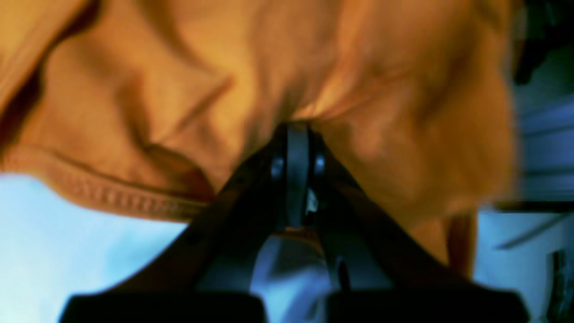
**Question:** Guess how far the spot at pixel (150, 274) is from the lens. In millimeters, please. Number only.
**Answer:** 50

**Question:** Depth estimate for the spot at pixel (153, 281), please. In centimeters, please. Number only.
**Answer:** 4.9

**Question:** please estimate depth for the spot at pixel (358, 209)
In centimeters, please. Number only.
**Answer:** 7.2

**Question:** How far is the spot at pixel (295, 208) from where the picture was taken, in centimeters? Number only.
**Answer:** 10.1

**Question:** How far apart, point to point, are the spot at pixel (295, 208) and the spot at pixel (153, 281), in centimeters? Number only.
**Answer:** 6.0

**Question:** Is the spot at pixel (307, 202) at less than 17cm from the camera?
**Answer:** Yes

